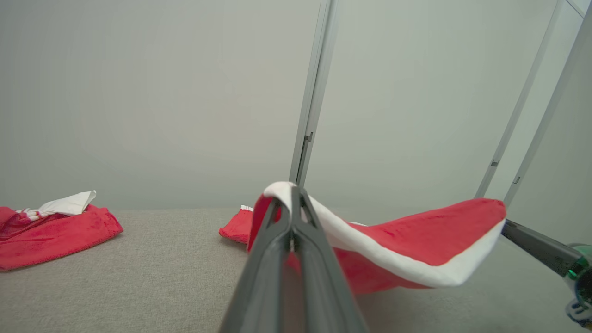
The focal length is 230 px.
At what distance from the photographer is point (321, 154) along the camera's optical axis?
821 mm

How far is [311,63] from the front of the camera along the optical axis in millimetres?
692

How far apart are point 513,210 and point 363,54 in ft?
3.602

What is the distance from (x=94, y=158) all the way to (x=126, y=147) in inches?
3.48

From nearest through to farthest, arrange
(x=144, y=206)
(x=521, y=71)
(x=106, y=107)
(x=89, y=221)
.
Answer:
(x=89, y=221) < (x=106, y=107) < (x=144, y=206) < (x=521, y=71)

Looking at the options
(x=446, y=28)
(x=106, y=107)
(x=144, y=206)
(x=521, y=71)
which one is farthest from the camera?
(x=521, y=71)

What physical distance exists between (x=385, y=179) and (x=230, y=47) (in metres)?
0.746

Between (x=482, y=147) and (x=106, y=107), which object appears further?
(x=482, y=147)

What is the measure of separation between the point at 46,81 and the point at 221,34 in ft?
1.423

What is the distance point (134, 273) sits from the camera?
0.266 meters

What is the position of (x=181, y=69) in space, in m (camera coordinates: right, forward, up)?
(-0.303, 0.587, 0.283)

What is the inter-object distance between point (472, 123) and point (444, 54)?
358 mm

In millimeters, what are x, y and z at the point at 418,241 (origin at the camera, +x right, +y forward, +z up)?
(114, 210, -61)

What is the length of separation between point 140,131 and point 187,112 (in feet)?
0.444

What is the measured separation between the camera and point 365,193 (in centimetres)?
94.7

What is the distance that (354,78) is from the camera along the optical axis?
754 millimetres

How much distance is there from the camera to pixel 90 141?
1.887 ft

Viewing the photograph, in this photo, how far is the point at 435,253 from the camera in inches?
7.77

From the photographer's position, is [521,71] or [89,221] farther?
[521,71]

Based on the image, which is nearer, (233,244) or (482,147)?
(233,244)

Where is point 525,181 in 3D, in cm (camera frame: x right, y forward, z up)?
(109.7, 103.7, -2.3)

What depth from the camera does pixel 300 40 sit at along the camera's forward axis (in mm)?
657

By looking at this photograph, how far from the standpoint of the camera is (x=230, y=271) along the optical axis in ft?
0.960
